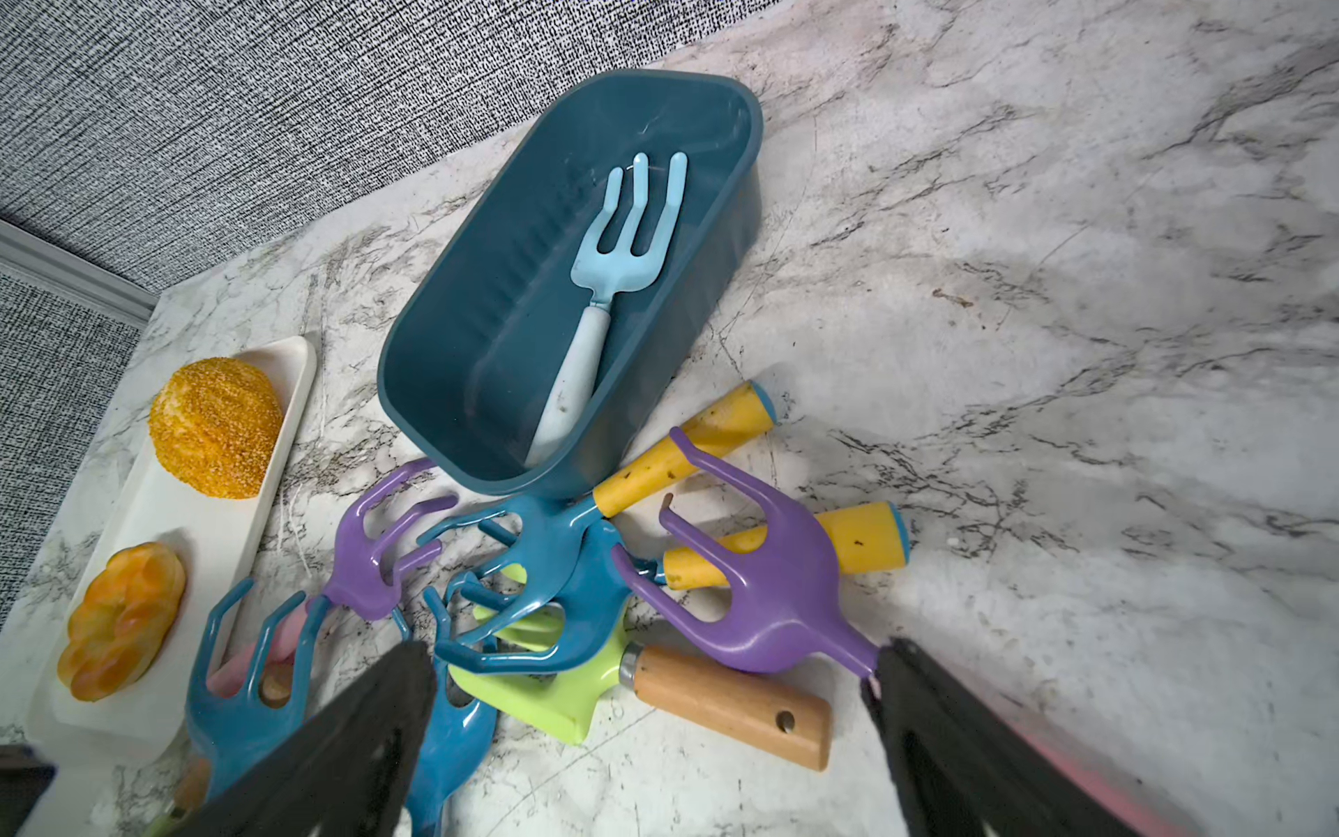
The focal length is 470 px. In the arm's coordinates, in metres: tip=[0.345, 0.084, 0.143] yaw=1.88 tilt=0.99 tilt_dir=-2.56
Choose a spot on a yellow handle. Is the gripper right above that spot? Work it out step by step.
Yellow handle: pixel (862, 530)
Going straight down, the gripper lands at: (758, 668)
Offset right in the image ≈ 0.047 m
Offset up in the image ≈ 0.047 m
Image right, in the arm's axes = (cos(yaw), sin(yaw)) = (cos(1.88), sin(1.88)) = (-0.304, 0.953)
Image up, in the arm's axes = (-sin(yaw), cos(yaw)) = (-0.953, -0.304)
Move = offset right * image right + offset up * image up = 0.047 * (-0.304, 0.953) + 0.047 * (-0.953, -0.304) = (-0.059, 0.031) m
Goal = tip + move = (0.345, 0.084) + (-0.059, 0.031) = (0.286, 0.115) m
Distance to move = sqrt((-0.059)^2 + 0.031^2) = 0.067 m
Lined up (within 0.02 m)? 0.067 >= 0.02, so no
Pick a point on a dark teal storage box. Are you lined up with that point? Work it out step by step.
Dark teal storage box: pixel (485, 326)
Going straight down, the gripper lands at: (758, 668)
Offset right in the image ≈ -0.171 m
Offset up in the image ≈ 0.195 m
Image right, in the arm's axes = (cos(yaw), sin(yaw)) = (cos(1.88), sin(1.88)) = (-0.304, 0.953)
Image up, in the arm's axes = (-sin(yaw), cos(yaw)) = (-0.953, -0.304)
Move = offset right * image right + offset up * image up = -0.171 * (-0.304, 0.953) + 0.195 * (-0.953, -0.304) = (-0.134, -0.222) m
Goal = tip + move = (0.345, 0.084) + (-0.134, -0.222) = (0.211, -0.138) m
Distance to move = sqrt((-0.134)^2 + (-0.222)^2) = 0.259 m
Lined up (within 0.02 m)? 0.259 >= 0.02, so no
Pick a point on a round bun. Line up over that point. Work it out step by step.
Round bun: pixel (216, 416)
Going straight down, the gripper lands at: (758, 668)
Offset right in the image ≈ -0.405 m
Offset up in the image ≈ 0.158 m
Image right, in the arm's axes = (cos(yaw), sin(yaw)) = (cos(1.88), sin(1.88)) = (-0.304, 0.953)
Image up, in the arm's axes = (-sin(yaw), cos(yaw)) = (-0.953, -0.304)
Move = offset right * image right + offset up * image up = -0.405 * (-0.304, 0.953) + 0.158 * (-0.953, -0.304) = (-0.027, -0.434) m
Goal = tip + move = (0.345, 0.084) + (-0.027, -0.434) = (0.318, -0.350) m
Distance to move = sqrt((-0.027)^2 + (-0.434)^2) = 0.435 m
Lined up to begin with (within 0.02 m)? 0.435 >= 0.02, so no
